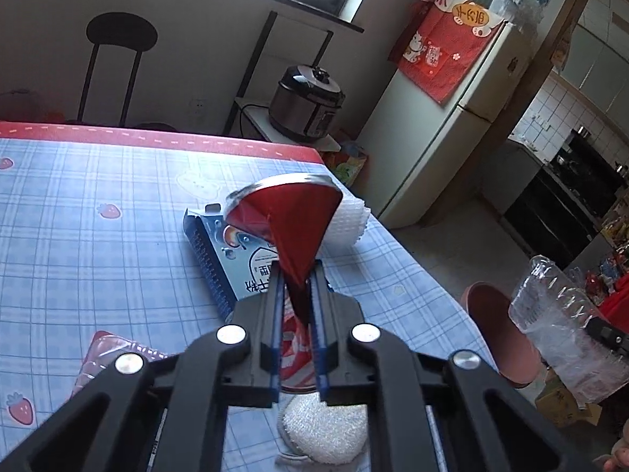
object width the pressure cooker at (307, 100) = 10.1 in
